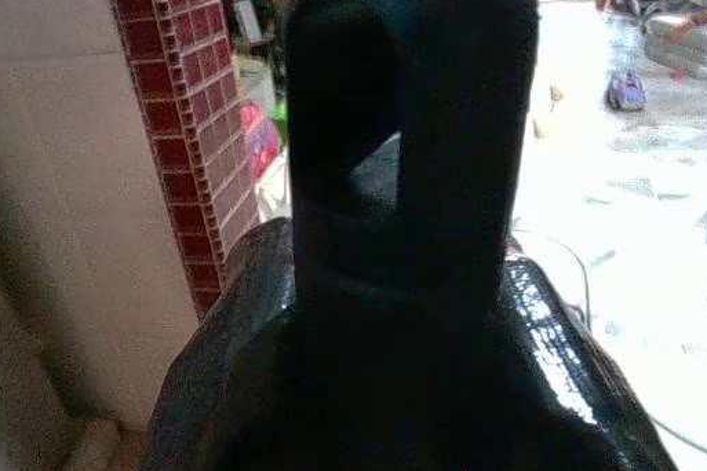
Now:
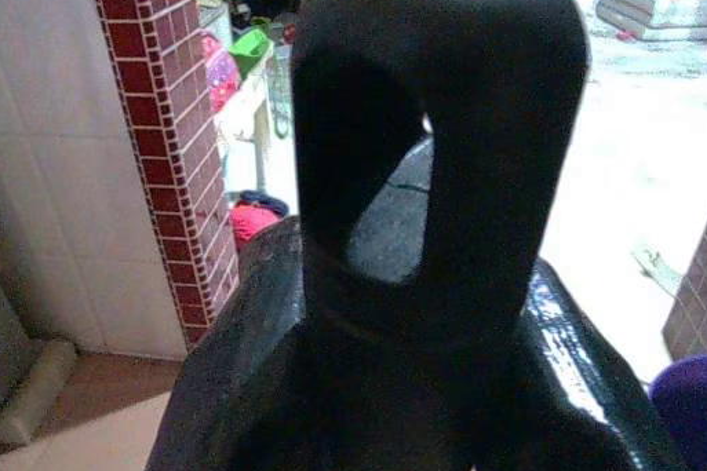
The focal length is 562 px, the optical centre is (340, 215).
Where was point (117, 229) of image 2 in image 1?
[158, 305]
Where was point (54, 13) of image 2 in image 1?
[93, 95]
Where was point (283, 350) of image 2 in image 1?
on the gripper
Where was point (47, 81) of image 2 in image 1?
[87, 162]
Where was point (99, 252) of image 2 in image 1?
[141, 329]
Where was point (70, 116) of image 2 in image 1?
[110, 194]
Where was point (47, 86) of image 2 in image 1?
[87, 166]
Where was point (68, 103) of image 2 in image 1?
[107, 182]
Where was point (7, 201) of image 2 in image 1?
[51, 280]
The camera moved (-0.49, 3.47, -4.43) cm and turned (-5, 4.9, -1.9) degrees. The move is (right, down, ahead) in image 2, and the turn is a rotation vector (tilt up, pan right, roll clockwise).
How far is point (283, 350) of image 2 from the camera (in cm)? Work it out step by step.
Same point in image 1: it moves with the camera, so can't triangulate
Depth by eye ~ 6.2 cm
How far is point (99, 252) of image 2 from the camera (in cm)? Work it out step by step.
Same point in image 1: (141, 329)
Lens distortion: small
Corrected for the turn = (141, 329) rotated by (5, -4.9, 1.9) degrees = (85, 274)
Shift in y = 274 - 252 = 22 px
Pixels from centre = 274 - 215 = 59 px
Depth = (focal length * move down - pixels from centre * move ahead) / shift = (562 * 3.47 - 59 * (-4.43)) / 22 = (1950.14 - (-261.37)) / 22 = 2211.51 / 22 = 100.5 cm
